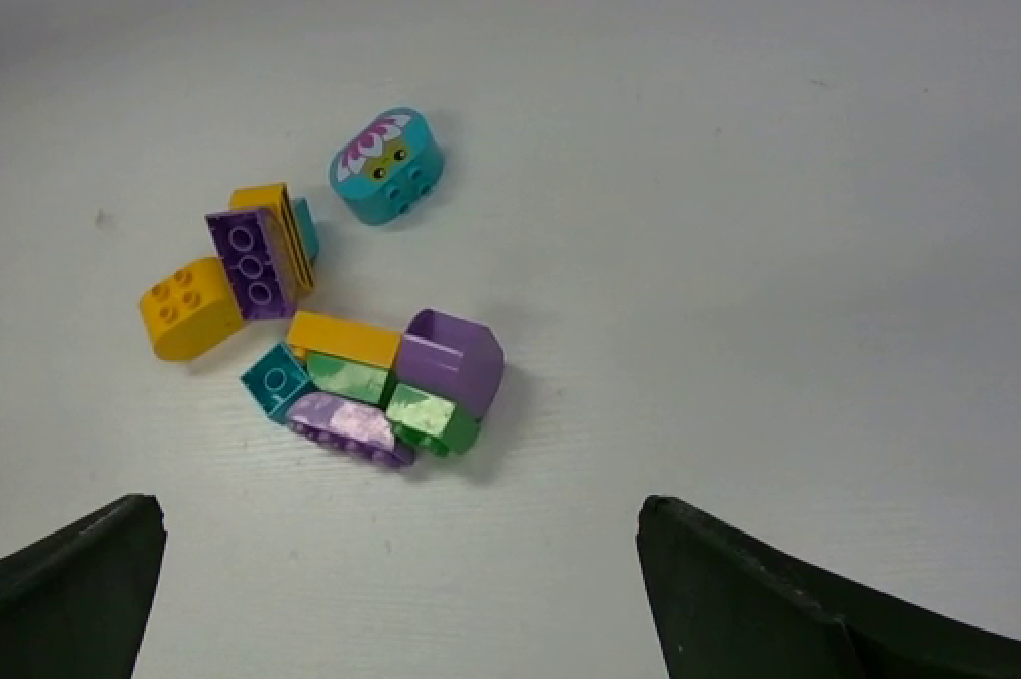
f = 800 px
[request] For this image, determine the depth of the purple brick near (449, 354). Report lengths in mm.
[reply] Roughly 356 mm from the viewpoint.
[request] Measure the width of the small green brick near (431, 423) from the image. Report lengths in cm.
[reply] Somewhere near 2.5 cm.
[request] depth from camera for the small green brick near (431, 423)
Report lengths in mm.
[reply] Its depth is about 366 mm.
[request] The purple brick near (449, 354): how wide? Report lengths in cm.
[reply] It's about 3.7 cm across.
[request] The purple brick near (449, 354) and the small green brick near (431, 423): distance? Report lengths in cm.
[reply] Straight line: 3.3 cm.
